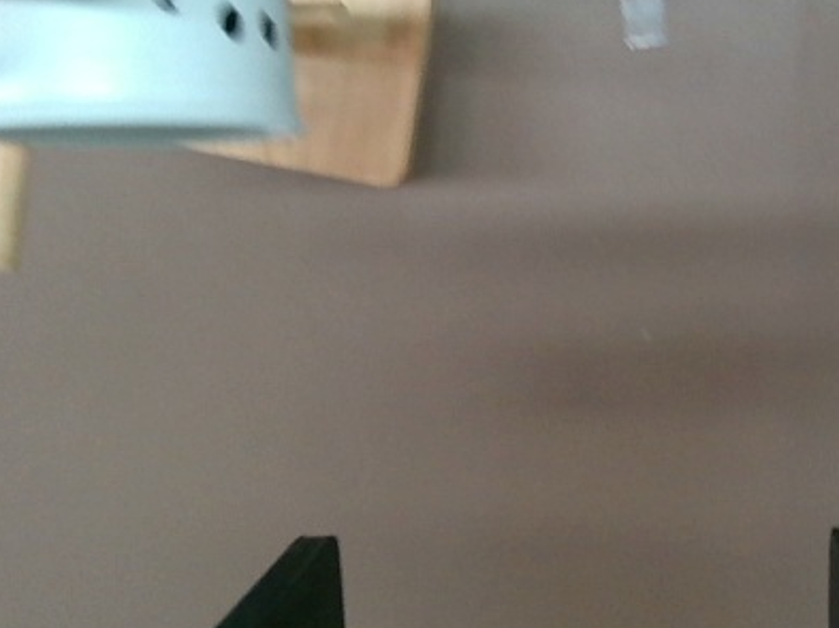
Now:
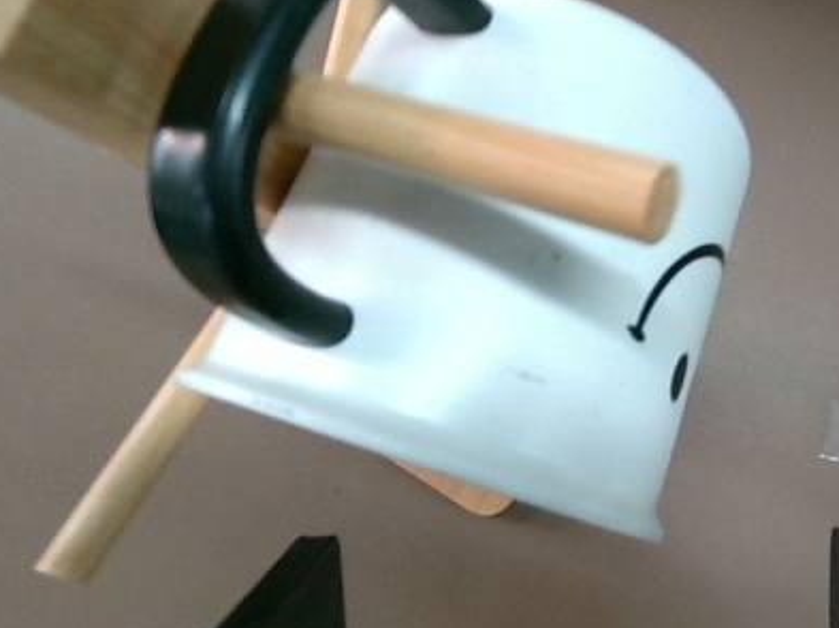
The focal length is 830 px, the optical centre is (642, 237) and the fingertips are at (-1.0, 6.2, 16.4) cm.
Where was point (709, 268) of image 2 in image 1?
out of view
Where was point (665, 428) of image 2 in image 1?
[228, 55]
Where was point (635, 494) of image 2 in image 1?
[200, 94]
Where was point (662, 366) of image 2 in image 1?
[205, 21]
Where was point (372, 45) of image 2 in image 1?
out of view
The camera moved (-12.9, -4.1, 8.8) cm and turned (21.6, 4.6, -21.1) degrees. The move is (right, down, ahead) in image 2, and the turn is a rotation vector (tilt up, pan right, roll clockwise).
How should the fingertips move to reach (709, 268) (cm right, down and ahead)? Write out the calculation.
In image 1: out of view, so can't triangulate
Depth: about 15.8 cm
Right of the camera = (x - centre x) * depth / focal length = (709 - 642) * 15.8 / 830 = 1.3 cm
Down from the camera = (y - centre y) * depth / focal length = (268 - 237) * 15.8 / 830 = 0.6 cm
Offset = (right, down, depth) - fingertips = (1.3, 0.6, 15.8) - (-1.0, 6.2, 16.4) = (2.3, -5.6, -0.6) cm
Between the fingers? no
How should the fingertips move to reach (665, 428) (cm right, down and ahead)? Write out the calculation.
In image 1: (228, 55)
Lens distortion: small
With the camera's turn undone = (228, 55) rotated by (-21.6, -4.6, 21.1) degrees = (200, 215)
Parallax in x = 200 - 665 = -465 px
Pixels from centre = 200 - 642 = -442 px
Depth = (focal length * move right - pixels from centre * move ahead) / parallax = (830 * (-12.9) - (-442) * 8.8) / (-465) = (-10707 - (-3889.6)) / (-465) = -6817.4 / (-465) = 14.7 cm
Right of the camera = (x - centre x) * depth / focal length = (665 - 642) * 14.7 / 830 = 0.4 cm
Down from the camera = (y - centre y) * depth / focal length = (428 - 237) * 14.7 / 830 = 3.4 cm
Offset = (right, down, depth) - fingertips = (0.4, 3.4, 14.7) - (-1.0, 6.2, 16.4) = (1.4, -2.8, -1.7) cm
Between the fingers? no
